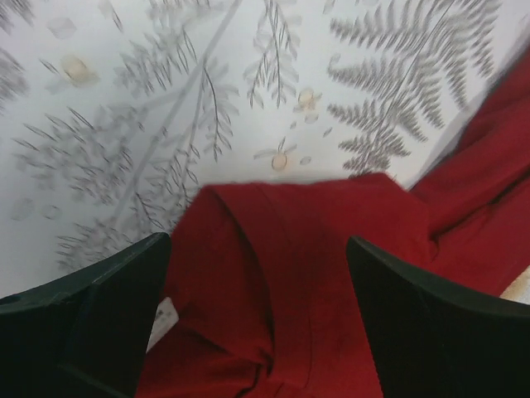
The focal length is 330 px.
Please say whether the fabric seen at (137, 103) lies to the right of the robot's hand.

No

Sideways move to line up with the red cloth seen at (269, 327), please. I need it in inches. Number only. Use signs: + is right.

0.3

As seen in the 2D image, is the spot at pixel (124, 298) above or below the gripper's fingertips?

Below

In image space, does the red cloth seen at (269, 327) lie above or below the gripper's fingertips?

Below

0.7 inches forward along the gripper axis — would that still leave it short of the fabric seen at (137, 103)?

Yes

